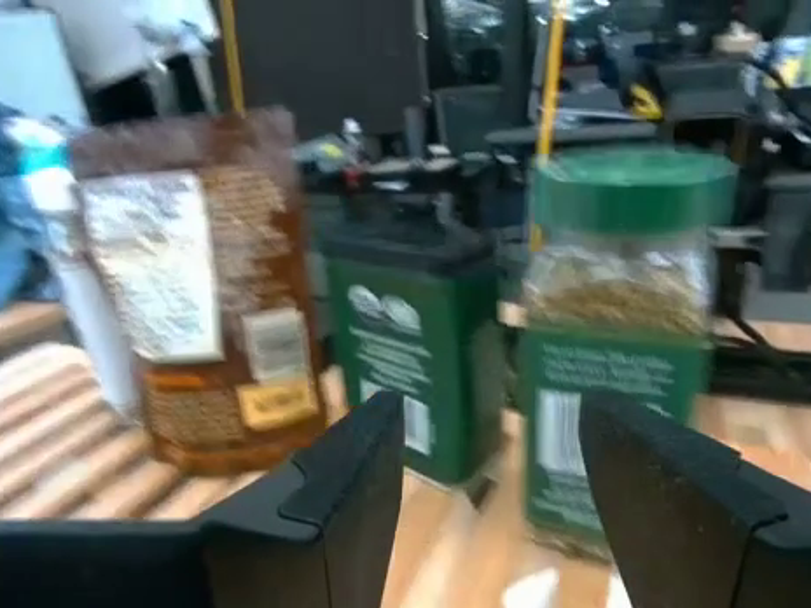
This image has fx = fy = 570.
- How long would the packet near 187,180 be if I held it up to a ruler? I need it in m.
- ~0.13 m
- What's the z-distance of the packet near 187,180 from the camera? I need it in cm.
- ~18 cm
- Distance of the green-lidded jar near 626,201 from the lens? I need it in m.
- ~0.12 m
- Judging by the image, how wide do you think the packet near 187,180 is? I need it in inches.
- ~3 in
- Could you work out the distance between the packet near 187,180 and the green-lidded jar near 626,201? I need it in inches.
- ~5 in
